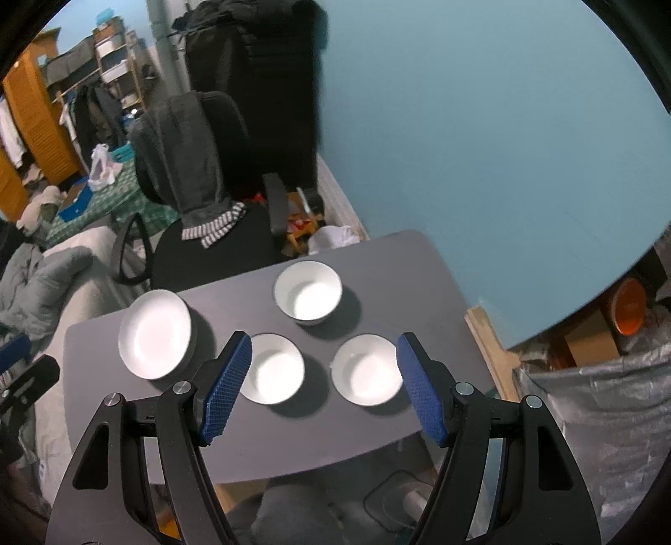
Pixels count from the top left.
Prompt: What distance is point (254,349) from the camera at?
Response: ~39.2 centimeters.

Prompt: In terms of distance to the camera, which is greater: point (155,133) or point (443,237)?
Response: Point (155,133).

Prompt: What's the range from the camera to point (163,326)?
Response: ~41.7 centimeters.

Prompt: How far is point (295,84) from where the picture was taken?
Response: ~81.4 centimeters.

Prompt: I'd like the distance from the camera to point (473,178).
Response: ~34.6 centimeters.

Prompt: Any idea how far point (395,120) is from point (254,349)?
Response: ~54.3 centimeters.

Prompt: Estimate depth: point (395,120).
Response: ~49.1 centimeters.

